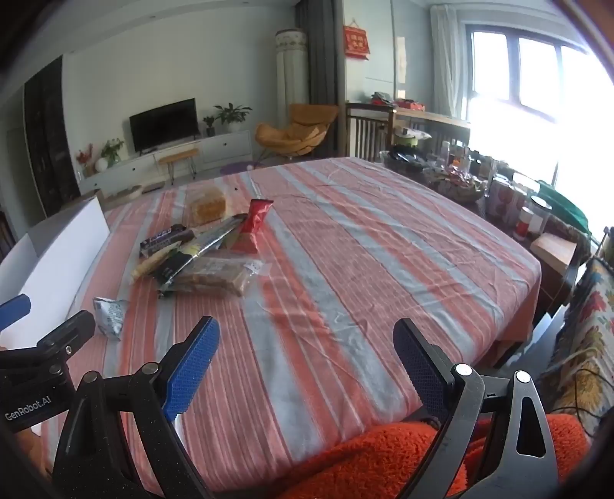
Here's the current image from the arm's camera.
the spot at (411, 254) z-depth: 31 centimeters
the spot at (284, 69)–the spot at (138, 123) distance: 185 centimeters
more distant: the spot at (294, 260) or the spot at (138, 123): The spot at (138, 123)
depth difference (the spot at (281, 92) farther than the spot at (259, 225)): 196 centimeters
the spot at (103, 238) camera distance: 37 centimeters
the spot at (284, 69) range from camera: 215 centimeters
